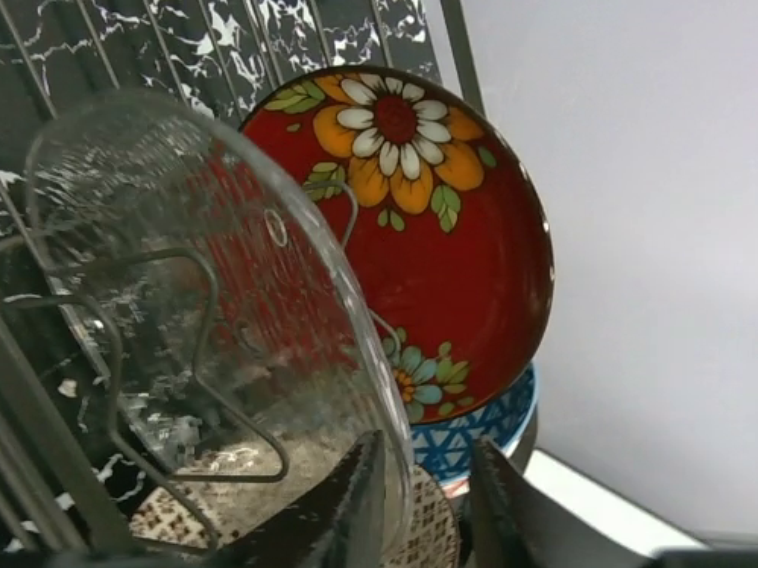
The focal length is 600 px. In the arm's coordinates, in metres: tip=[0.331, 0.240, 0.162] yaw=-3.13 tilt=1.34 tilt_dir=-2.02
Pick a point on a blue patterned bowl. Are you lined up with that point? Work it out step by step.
Blue patterned bowl: pixel (442, 442)
Where the gripper would land if it went straight down: (65, 459)
Offset right in the image ≈ 0.112 m
Offset up in the image ≈ 0.010 m
Image right, in the arm's axes = (cos(yaw), sin(yaw)) = (cos(-3.13), sin(-3.13)) = (-1.000, -0.012)
Image up, in the arm's axes = (-sin(yaw), cos(yaw)) = (0.012, -1.000)
Move = offset right * image right + offset up * image up = 0.112 * (-1.000, -0.012) + 0.010 * (0.012, -1.000) = (-0.112, -0.011) m
Goal = tip + move = (0.331, 0.240) + (-0.112, -0.011) = (0.219, 0.229) m
Length of the move = sqrt((-0.112)^2 + (-0.011)^2) = 0.113 m
Lined up (within 0.02 m)? 0.113 >= 0.02, so no
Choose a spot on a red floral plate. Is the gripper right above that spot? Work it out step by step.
Red floral plate: pixel (448, 252)
Where the gripper would land if it went straight down: (65, 459)
Offset right in the image ≈ 0.084 m
Offset up in the image ≈ 0.088 m
Image right, in the arm's axes = (cos(yaw), sin(yaw)) = (cos(-3.13), sin(-3.13)) = (-1.000, -0.012)
Image up, in the arm's axes = (-sin(yaw), cos(yaw)) = (0.012, -1.000)
Move = offset right * image right + offset up * image up = 0.084 * (-1.000, -0.012) + 0.088 * (0.012, -1.000) = (-0.083, -0.089) m
Goal = tip + move = (0.331, 0.240) + (-0.083, -0.089) = (0.248, 0.151) m
Length of the move = sqrt((-0.083)^2 + (-0.089)^2) = 0.122 m
Lined up (within 0.02 m)? 0.122 >= 0.02, so no
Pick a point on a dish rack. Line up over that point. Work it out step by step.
Dish rack: pixel (50, 52)
Where the gripper would land if it went straight down: (65, 459)
Offset right in the image ≈ -0.026 m
Offset up in the image ≈ 0.150 m
Image right, in the arm's axes = (cos(yaw), sin(yaw)) = (cos(-3.13), sin(-3.13)) = (-1.000, -0.012)
Image up, in the arm's axes = (-sin(yaw), cos(yaw)) = (0.012, -1.000)
Move = offset right * image right + offset up * image up = -0.026 * (-1.000, -0.012) + 0.150 * (0.012, -1.000) = (0.028, -0.150) m
Goal = tip + move = (0.331, 0.240) + (0.028, -0.150) = (0.359, 0.090) m
Length of the move = sqrt(0.028^2 + (-0.150)^2) = 0.153 m
Lined up to begin with (within 0.02 m)? 0.153 >= 0.02, so no
